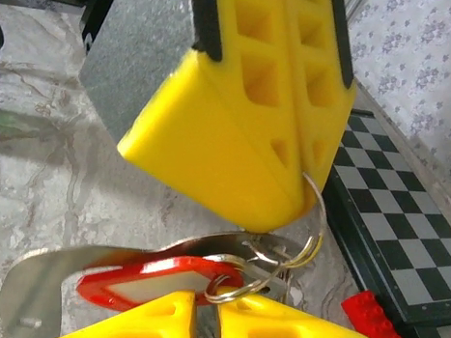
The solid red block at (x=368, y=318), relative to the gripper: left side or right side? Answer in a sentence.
The side of the gripper that the solid red block at (x=368, y=318) is on is the right.
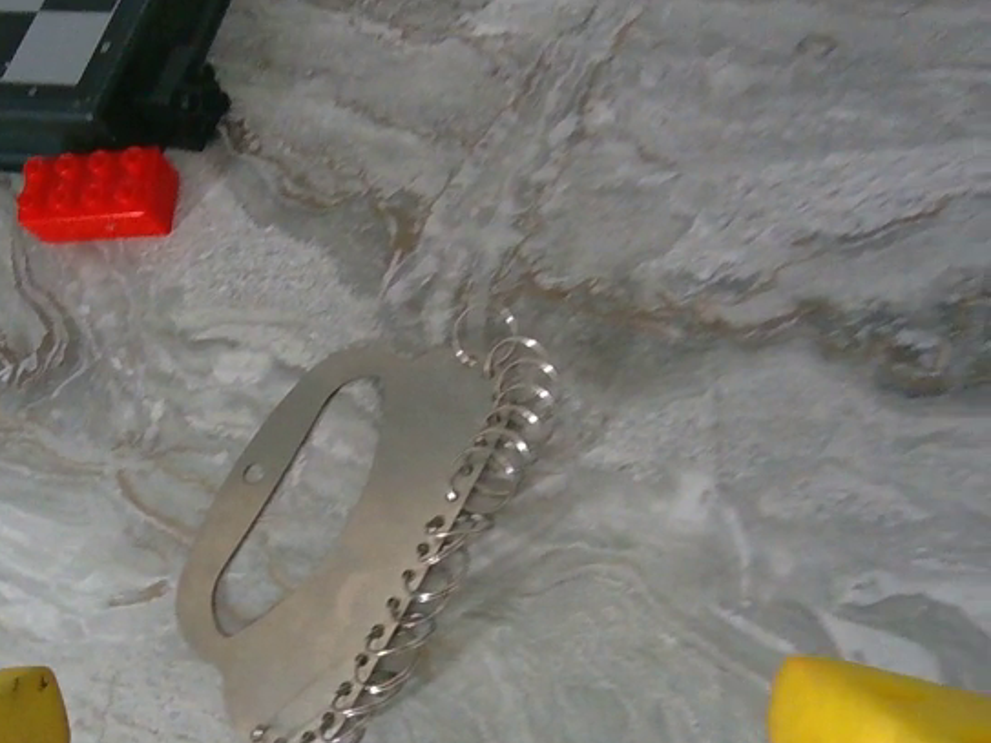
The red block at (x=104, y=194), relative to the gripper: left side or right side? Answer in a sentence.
The side of the gripper that the red block at (x=104, y=194) is on is the left.
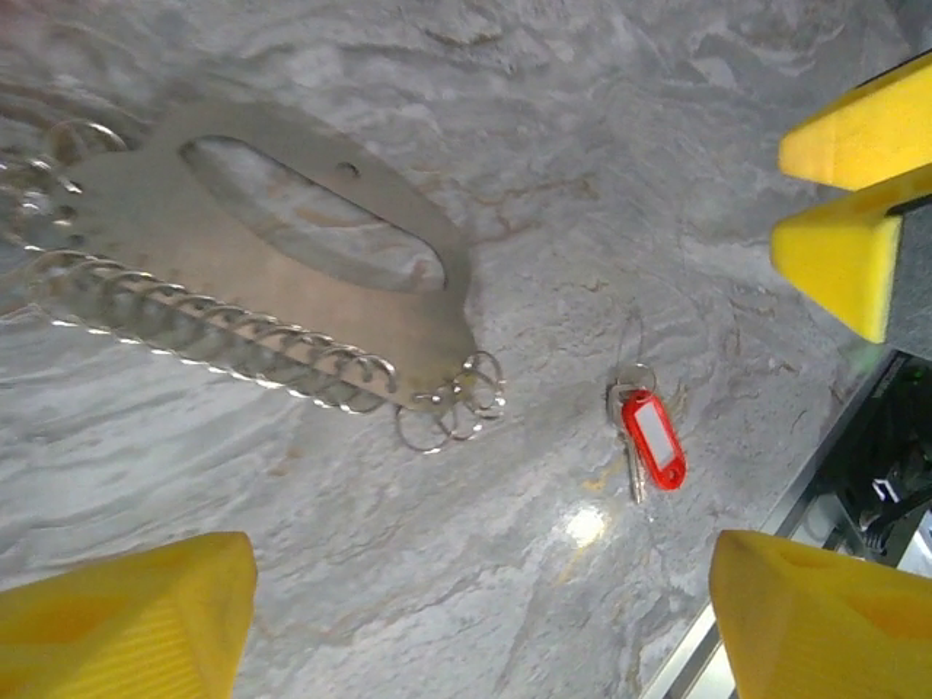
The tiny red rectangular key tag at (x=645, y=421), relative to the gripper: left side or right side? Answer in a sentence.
The side of the gripper that the tiny red rectangular key tag at (x=645, y=421) is on is the right.
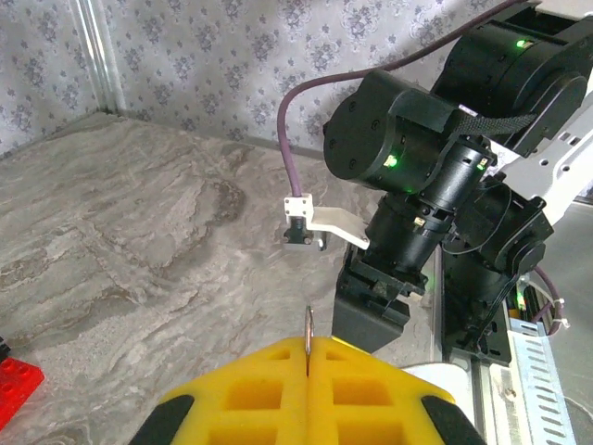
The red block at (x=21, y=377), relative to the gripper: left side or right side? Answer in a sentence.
The side of the gripper that the red block at (x=21, y=377) is on is the left.
